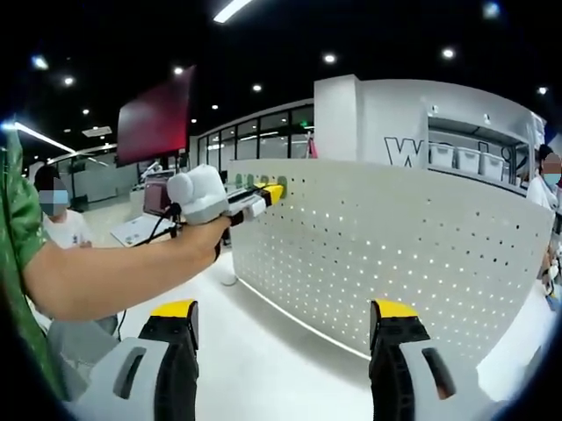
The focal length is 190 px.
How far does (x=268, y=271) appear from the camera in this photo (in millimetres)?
444

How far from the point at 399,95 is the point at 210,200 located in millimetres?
2870

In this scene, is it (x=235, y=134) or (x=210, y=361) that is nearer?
(x=210, y=361)

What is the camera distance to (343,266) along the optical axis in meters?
0.292

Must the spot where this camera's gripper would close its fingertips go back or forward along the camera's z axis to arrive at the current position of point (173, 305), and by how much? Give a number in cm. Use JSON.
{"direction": "back", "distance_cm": 3.9}

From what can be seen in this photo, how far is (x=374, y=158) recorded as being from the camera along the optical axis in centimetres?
233.9

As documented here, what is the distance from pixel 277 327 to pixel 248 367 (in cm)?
13.1

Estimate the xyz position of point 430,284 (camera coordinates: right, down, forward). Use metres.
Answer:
(0.207, 0.096, 0.189)

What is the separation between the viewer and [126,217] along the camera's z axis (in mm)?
3362

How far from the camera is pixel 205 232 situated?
237mm

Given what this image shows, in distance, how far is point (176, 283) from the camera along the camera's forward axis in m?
0.217

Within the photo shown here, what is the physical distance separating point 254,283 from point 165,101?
752 millimetres

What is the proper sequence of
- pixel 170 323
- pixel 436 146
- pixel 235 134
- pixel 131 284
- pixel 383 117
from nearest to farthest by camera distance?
pixel 170 323 < pixel 131 284 < pixel 436 146 < pixel 383 117 < pixel 235 134

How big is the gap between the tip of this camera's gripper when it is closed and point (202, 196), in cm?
16.8

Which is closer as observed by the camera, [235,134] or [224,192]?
[224,192]

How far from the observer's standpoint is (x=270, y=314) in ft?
1.410

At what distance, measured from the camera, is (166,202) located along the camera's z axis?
72.0cm

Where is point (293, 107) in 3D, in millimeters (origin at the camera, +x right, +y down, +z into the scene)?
(207, -2381, 3517)

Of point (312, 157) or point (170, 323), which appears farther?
point (312, 157)

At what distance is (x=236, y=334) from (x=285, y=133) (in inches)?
163.90

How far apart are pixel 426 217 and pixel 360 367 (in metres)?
0.312

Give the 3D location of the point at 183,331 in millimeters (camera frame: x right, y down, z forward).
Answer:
(-49, 55, 68)

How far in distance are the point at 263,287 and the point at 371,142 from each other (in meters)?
2.582

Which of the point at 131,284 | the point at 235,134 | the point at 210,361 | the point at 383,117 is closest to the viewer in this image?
the point at 131,284

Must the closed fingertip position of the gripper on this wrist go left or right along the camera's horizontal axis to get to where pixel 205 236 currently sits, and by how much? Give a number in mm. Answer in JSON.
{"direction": "left", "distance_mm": 118}

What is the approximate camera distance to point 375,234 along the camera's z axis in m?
0.244

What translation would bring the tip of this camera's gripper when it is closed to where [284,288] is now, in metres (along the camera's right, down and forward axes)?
(-0.012, 0.115, 0.289)
